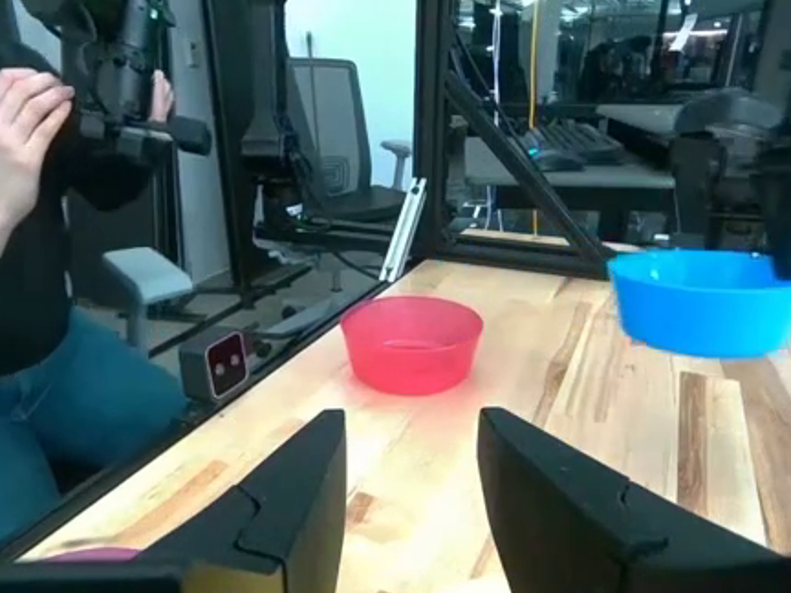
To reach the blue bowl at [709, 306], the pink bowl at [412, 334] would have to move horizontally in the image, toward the right.
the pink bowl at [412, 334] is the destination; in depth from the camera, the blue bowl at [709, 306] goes farther
